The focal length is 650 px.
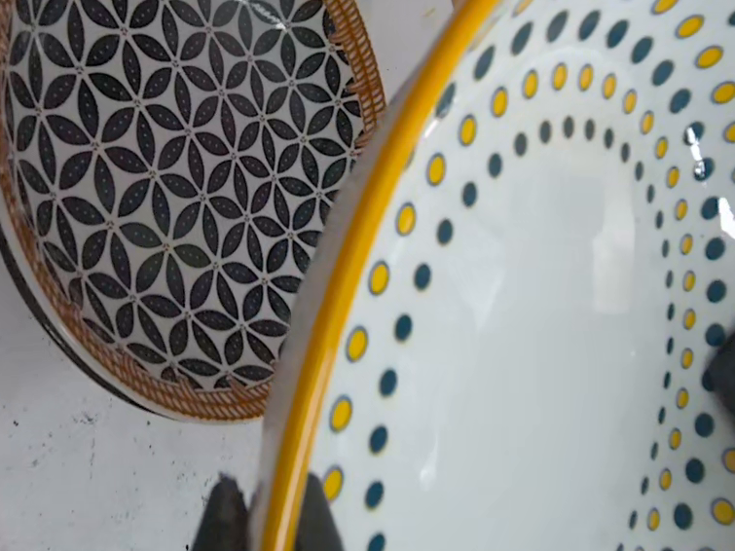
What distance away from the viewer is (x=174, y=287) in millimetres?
244

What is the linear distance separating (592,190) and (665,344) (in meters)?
0.06

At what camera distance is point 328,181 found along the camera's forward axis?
0.31 m

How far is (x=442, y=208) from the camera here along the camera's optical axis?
0.425ft

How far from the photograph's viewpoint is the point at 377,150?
3.20 inches

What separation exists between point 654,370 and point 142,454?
6.98 inches

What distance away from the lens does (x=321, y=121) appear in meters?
0.31

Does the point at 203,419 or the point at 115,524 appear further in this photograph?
the point at 115,524

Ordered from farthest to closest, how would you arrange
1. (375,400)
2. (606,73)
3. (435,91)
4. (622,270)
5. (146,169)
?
(146,169)
(622,270)
(606,73)
(375,400)
(435,91)

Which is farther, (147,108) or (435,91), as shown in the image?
(147,108)

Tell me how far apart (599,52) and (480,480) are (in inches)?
3.62

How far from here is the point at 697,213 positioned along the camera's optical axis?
0.20 metres

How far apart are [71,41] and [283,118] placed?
0.11 meters

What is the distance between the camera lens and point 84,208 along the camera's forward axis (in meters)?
0.21

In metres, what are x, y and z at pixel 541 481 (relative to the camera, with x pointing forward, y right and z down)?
(0.175, 0.039, 0.044)

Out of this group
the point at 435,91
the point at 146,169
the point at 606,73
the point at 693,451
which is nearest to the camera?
the point at 435,91

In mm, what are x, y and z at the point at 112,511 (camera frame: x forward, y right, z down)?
(243, -94, 78)

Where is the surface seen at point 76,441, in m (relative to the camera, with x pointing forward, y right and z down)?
(0.230, -0.103, 0.053)

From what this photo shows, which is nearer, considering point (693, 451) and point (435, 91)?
point (435, 91)

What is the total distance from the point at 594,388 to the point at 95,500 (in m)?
0.17

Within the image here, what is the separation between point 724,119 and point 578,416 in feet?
0.27

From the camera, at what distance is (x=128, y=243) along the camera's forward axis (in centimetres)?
22.8

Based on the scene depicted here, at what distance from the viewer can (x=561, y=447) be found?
0.585 feet
